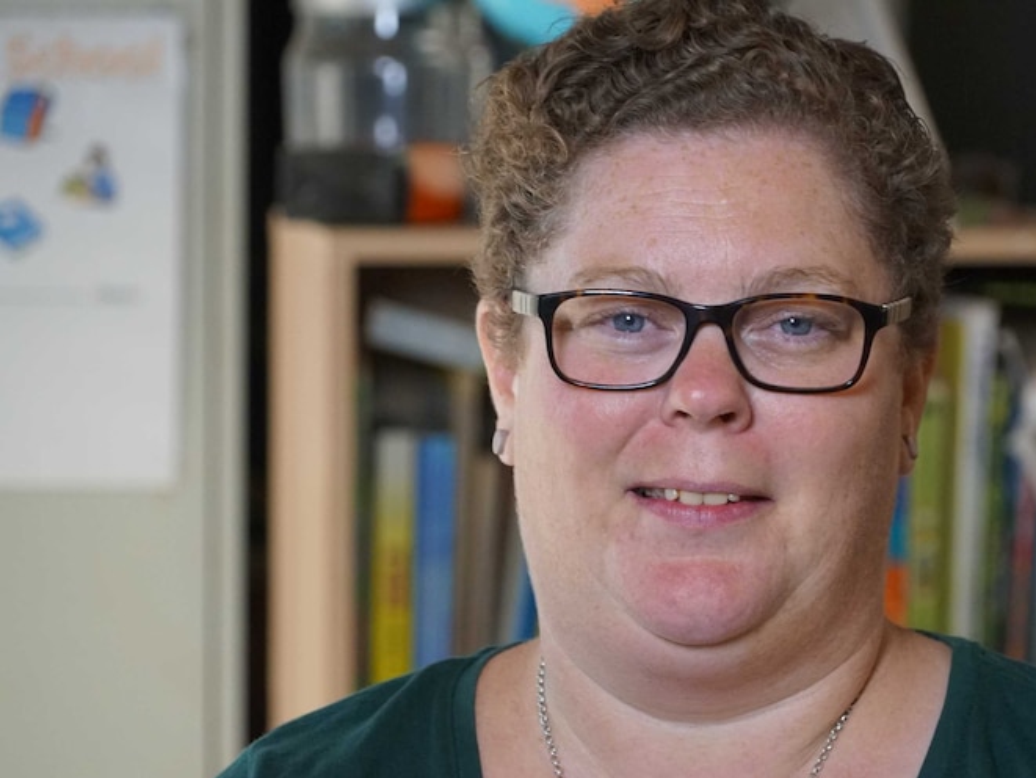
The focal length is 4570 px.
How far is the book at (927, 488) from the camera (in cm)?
287.3
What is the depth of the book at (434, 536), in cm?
287.9
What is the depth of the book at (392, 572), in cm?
287.5
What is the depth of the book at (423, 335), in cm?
289.4
